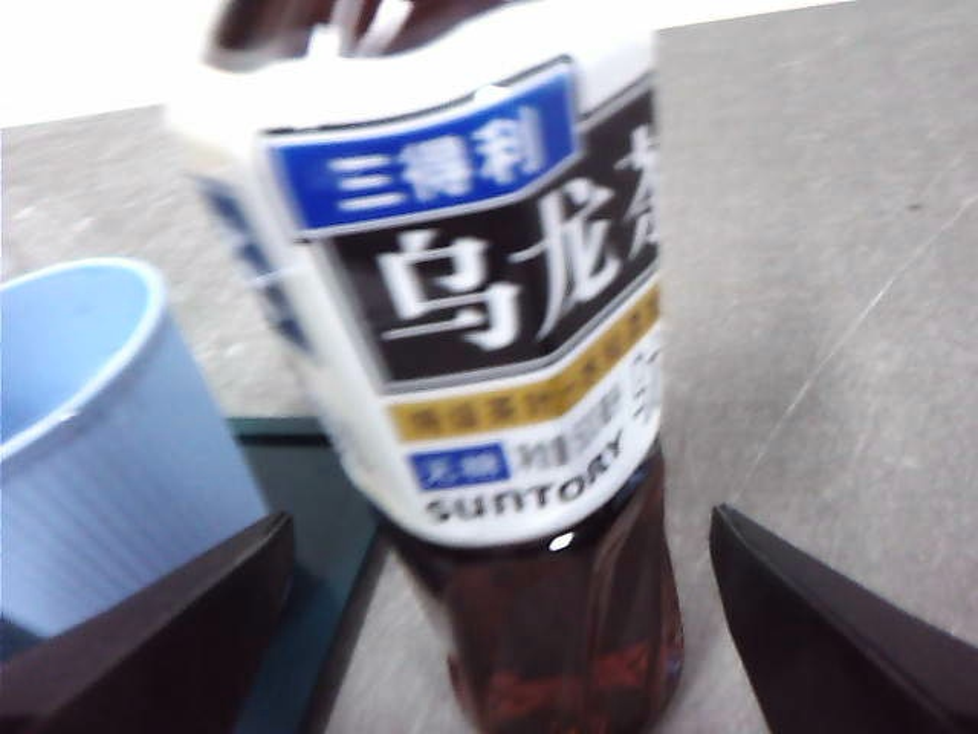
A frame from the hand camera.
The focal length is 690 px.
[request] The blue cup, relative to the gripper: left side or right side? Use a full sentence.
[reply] From the hand's current position, the blue cup is to the left.
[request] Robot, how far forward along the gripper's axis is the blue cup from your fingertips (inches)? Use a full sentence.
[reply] The forward distance from the fingertips along the tool axis to the blue cup is 1.3 inches.
